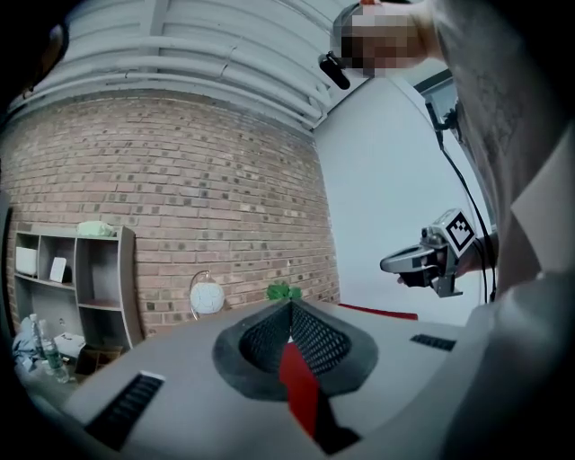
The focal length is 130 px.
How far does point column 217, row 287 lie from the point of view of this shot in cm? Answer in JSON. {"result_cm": 47.3}
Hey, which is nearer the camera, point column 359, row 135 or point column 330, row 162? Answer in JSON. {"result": "point column 359, row 135"}
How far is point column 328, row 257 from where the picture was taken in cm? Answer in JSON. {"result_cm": 114.5}
